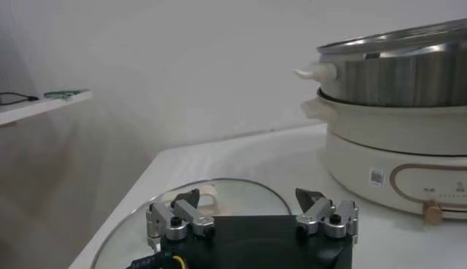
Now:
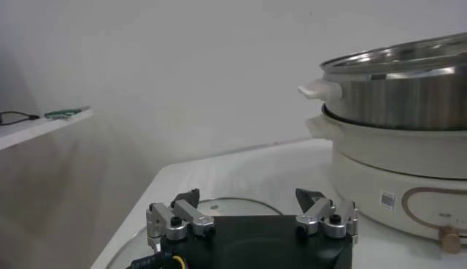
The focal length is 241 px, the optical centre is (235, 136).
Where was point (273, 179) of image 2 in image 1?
[269, 162]
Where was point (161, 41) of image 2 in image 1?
[161, 24]
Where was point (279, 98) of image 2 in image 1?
[277, 84]
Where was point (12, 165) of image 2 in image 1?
[11, 146]
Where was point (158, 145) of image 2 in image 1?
[156, 129]
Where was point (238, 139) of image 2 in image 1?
[235, 124]
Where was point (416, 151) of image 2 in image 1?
[405, 128]
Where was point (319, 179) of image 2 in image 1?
[313, 162]
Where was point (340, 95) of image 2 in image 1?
[334, 75]
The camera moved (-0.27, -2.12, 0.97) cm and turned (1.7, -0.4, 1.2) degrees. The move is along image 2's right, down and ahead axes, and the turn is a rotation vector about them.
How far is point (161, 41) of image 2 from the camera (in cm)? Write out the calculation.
Match in image 1: (161, 24)
Lens distortion: small
Without the rotation = (161, 24) rotated by (-1.7, 0.4, -1.2) degrees = (162, 34)
Parallax in y = 34 - 41 = -7 px, too small to triangulate
Estimated depth ≈ 62.2 cm
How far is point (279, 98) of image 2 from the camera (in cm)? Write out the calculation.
Match in image 1: (277, 84)
Lens distortion: small
Without the rotation = (277, 84) rotated by (-1.7, 0.4, -1.2) degrees = (277, 90)
Parallax in y = 90 - 98 = -8 px, too small to triangulate
Estimated depth ≈ 66.0 cm
